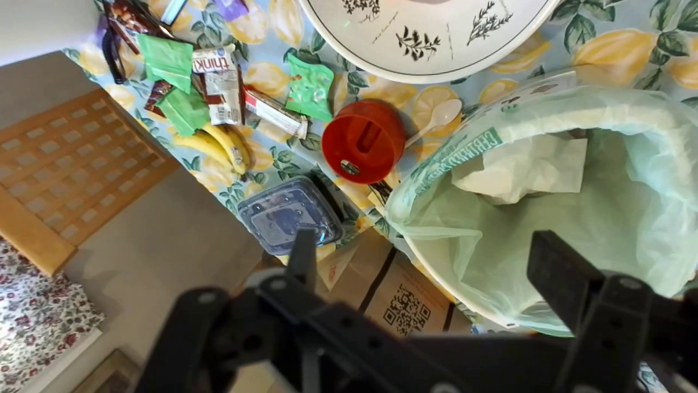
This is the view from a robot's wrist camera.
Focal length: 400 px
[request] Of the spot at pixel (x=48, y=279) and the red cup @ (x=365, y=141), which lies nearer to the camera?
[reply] the red cup @ (x=365, y=141)
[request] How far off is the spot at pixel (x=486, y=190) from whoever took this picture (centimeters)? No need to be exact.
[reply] 47 cm
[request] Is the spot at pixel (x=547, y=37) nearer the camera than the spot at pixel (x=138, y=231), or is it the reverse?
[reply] the spot at pixel (x=547, y=37)
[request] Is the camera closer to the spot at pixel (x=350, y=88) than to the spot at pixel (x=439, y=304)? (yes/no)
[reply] yes
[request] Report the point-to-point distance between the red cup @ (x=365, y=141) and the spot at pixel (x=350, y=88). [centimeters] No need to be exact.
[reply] 9 cm
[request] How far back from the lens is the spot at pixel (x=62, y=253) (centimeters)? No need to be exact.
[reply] 117 cm
